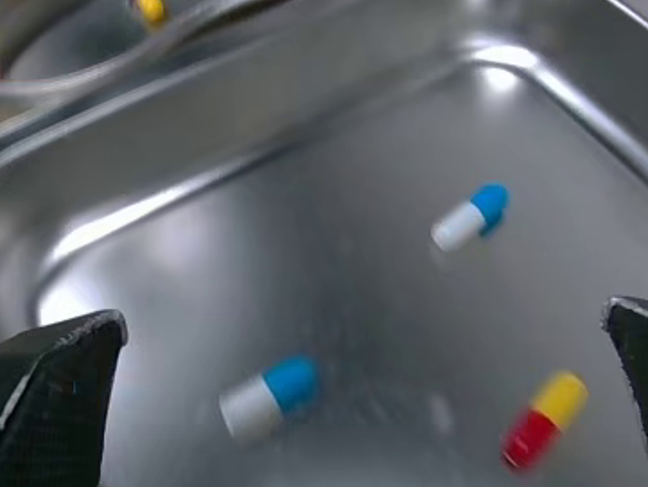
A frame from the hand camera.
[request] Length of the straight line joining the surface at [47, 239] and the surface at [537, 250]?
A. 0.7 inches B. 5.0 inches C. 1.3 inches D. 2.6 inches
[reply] B.
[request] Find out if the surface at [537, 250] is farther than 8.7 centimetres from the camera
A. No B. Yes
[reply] B.
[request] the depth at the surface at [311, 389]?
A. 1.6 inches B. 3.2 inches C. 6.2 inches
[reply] C.
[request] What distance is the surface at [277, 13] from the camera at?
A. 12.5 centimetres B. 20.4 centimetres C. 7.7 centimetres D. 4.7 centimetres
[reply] B.
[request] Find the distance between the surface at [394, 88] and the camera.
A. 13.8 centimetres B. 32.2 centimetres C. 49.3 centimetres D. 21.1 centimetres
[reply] D.
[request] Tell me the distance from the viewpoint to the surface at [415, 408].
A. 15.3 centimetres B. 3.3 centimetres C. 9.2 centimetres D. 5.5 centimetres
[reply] A.
